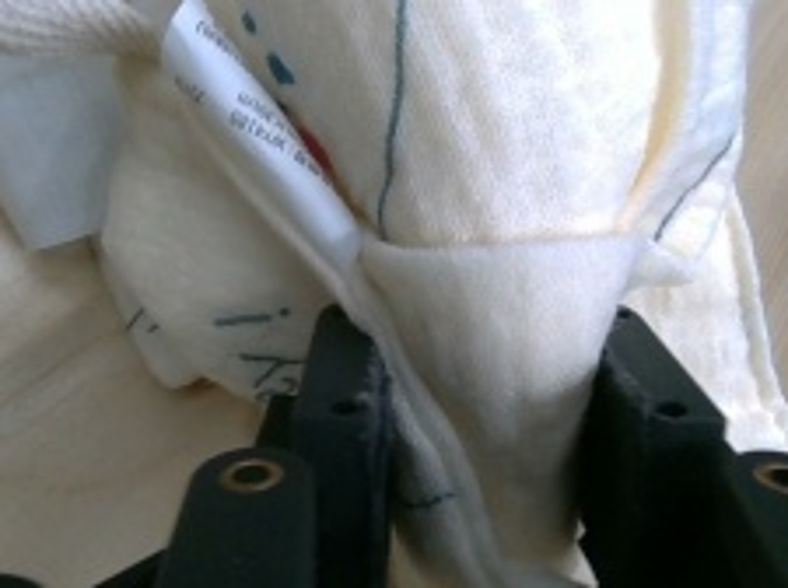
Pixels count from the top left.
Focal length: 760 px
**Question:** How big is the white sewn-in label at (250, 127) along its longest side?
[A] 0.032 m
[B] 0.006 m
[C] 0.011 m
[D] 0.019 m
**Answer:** A

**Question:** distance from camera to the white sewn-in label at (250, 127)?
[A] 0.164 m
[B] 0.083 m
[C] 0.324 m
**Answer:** B

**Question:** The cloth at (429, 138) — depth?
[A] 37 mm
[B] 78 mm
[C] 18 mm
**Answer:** B

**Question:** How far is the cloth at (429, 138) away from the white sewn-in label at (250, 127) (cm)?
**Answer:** 2.0 cm

